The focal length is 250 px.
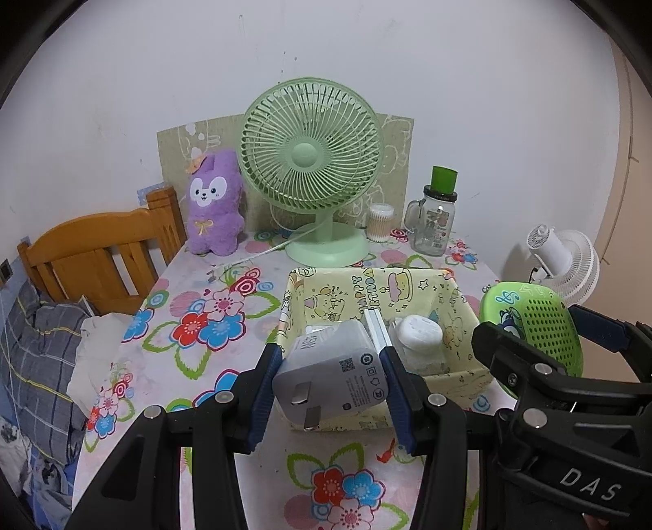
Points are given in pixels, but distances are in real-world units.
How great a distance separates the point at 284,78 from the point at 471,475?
709 mm

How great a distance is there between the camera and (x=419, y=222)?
1.596 ft

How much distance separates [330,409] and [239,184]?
49.0 cm

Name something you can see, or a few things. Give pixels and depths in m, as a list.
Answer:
- flowered tabletop (196,310): 0.367 m
- green desk fan (312,163): 0.312 m
- yellow cartoon-print storage box (461,296): 0.254 m
- white plug-in charger (332,369): 0.098 m
- purple plush bunny (214,204): 0.449 m
- small white case (420,330): 0.262 m

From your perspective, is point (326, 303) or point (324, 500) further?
point (326, 303)

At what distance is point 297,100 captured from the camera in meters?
0.268

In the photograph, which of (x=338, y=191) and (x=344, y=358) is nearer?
(x=344, y=358)

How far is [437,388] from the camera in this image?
171 millimetres

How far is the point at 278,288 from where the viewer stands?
41.4 cm

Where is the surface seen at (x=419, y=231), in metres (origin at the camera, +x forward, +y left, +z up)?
(0.495, -0.191, 0.113)

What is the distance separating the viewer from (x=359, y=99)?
0.266 m

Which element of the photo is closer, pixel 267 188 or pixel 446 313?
pixel 446 313

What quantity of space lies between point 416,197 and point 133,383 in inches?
27.18

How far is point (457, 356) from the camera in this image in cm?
24.1

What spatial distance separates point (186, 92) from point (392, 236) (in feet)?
1.972

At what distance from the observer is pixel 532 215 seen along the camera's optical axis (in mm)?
618

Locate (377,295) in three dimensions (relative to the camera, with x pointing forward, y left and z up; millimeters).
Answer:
(303, -60, -12)

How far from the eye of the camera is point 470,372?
0.173 metres
